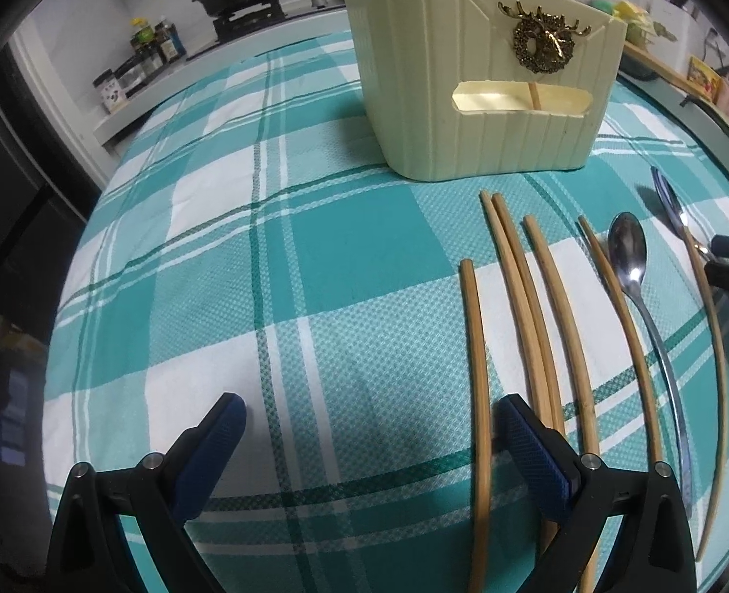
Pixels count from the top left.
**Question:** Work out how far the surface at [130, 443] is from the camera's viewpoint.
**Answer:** The depth is 11.7 cm.

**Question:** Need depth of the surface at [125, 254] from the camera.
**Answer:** Its depth is about 19.3 cm.

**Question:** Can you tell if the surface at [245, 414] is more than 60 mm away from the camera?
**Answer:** Yep

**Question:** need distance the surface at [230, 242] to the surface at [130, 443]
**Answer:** Around 13.7 cm, point to point.

